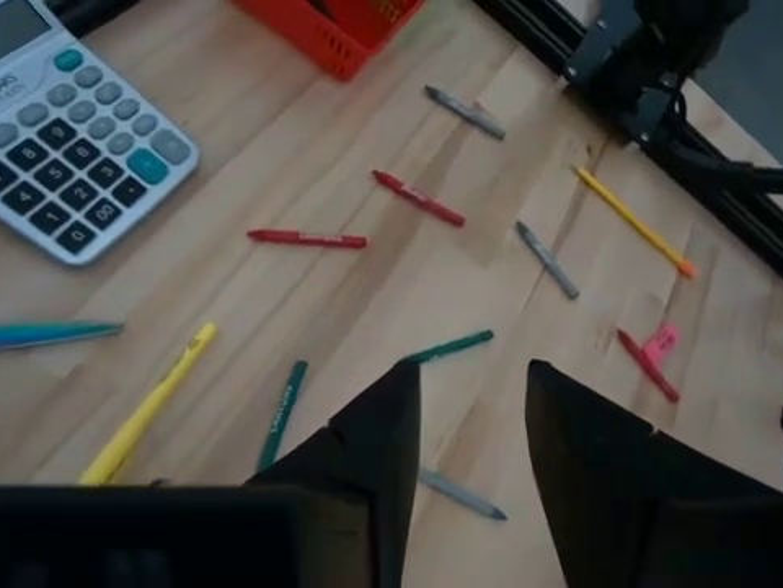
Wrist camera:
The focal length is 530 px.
[request] If you were moving the grey crayon seen at (545, 255) instead, would you move it left or right, as the camera sees it, to put it dead centre?
Options: left | right
[reply] left
[request] If the wrist camera were remounted upside down, on which side of the gripper would the grey crayon seen at (545, 255) show up in its photos, right or left?
Options: left | right
[reply] left
[request] Suppose the yellow pen seen at (110, 459) and the grey crayon seen at (545, 255) were shifted, keeping their distances from the camera, so it looked straight through both. Which would be at the back, the grey crayon seen at (545, 255) or the yellow pen seen at (110, 459)?
Options: the yellow pen | the grey crayon
[reply] the grey crayon
[request] If the gripper were lined up over the dark green crayon seen at (451, 348) but meant to reach the yellow pen seen at (110, 459), which way should it shift in the image, left or right?
Options: right | left
[reply] left
[request] If someone denied that the yellow pen seen at (110, 459) is nearer the camera than the grey crayon seen at (545, 255), would they be right or wrong?
Options: wrong | right
[reply] wrong
[request] If someone pokes the left side of the yellow pen seen at (110, 459) from the camera's perspective, does it slide farther or closer with respect to the dark green crayon seen at (451, 348)?
Options: closer | farther
[reply] closer
